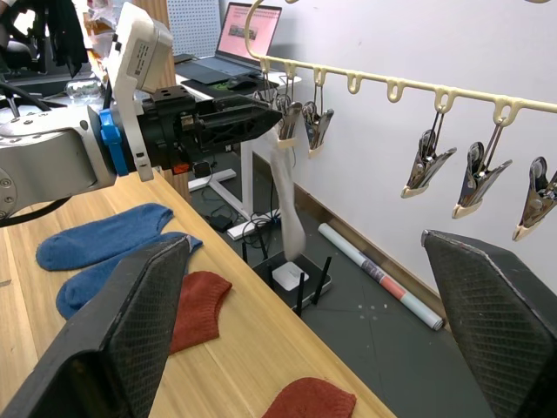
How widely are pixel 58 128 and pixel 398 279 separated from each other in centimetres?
124.7

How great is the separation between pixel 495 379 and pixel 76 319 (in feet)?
0.283

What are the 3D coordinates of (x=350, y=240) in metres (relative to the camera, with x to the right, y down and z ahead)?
(0.312, 0.143, 1.419)

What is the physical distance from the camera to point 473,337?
78 millimetres

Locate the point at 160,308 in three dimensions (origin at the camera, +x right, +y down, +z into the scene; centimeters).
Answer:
(-2.7, 2.4, 7.9)

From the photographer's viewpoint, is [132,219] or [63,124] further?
[132,219]

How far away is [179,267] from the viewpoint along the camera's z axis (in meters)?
0.095

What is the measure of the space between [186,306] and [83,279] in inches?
5.30

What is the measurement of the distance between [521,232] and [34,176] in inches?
11.98

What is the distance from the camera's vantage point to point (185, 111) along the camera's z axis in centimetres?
24.3

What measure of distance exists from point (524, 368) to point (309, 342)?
0.321 metres

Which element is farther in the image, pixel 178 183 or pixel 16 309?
pixel 178 183

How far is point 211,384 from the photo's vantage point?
0.328 metres

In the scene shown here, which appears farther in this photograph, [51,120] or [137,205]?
[137,205]

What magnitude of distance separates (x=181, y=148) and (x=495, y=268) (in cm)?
22.2

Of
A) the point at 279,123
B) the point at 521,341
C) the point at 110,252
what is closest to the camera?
the point at 521,341

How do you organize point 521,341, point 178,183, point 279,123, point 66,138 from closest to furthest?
point 521,341
point 66,138
point 279,123
point 178,183

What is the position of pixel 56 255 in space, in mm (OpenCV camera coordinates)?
(-287, 64, 438)

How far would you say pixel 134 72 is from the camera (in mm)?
209

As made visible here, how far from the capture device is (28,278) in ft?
1.443

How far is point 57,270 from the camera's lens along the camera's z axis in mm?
433

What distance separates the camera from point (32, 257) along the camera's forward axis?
471 mm

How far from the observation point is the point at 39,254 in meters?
0.444
